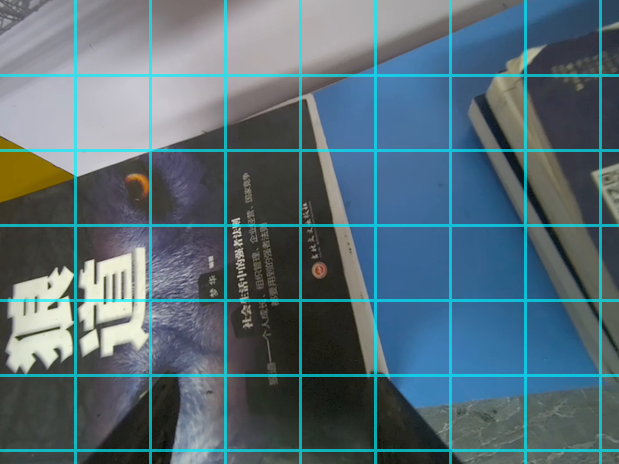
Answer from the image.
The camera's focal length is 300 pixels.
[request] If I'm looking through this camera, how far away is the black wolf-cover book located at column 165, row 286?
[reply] 14.0 cm
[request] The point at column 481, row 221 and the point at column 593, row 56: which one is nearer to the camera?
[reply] the point at column 593, row 56
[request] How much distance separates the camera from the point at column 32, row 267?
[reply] 15.5 cm
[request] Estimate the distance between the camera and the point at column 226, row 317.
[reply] 13.1 cm
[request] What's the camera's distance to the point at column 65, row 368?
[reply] 14.1 cm
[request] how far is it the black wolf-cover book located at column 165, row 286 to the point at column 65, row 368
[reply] 6.9 cm
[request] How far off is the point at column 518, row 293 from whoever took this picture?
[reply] 15.9 cm
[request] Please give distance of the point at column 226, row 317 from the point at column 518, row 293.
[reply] 14.0 cm
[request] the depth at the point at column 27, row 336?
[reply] 14.7 cm
